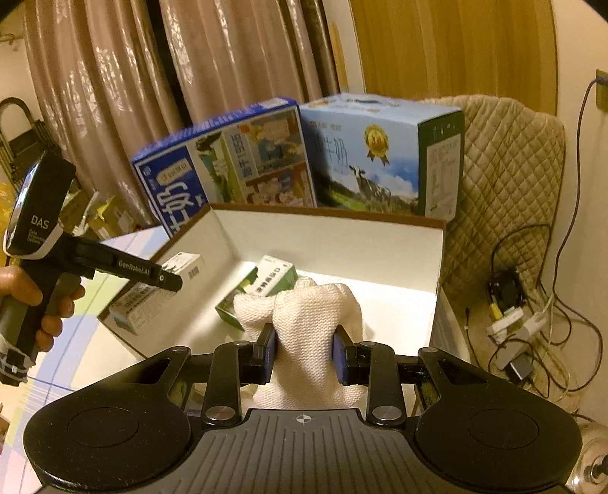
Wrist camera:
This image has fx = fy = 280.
Between pixel (300,340) and pixel (97,372), which is further from where the shot was taken? -> pixel (97,372)
Tell me how far it is between pixel (104,106) and pixel (285,285). (in inches) A rough figure will do. Digits only. -> 66
Can you tell how far pixel (85,283) is from the camera (inches)? A rough figure will do. Digits only. -> 22
How far is pixel (418,126) from where the picture was taken (inches)? A rough figure will do. Digits only. -> 11
What is the distance between the camera and pixel (502,271) (inches)? A rough figure will do. Digits only. -> 25
From the camera, how far is pixel (104,106) (inches)? A rough figure will do. Digits only. -> 46
Please tell me the depth of pixel (285,285) as seen from the camera. (in inches) A rough figure will do. Digits only. -> 16
How far is pixel (85,283) from pixel (300,340) (inches)? A rough figure will do. Digits only. -> 27
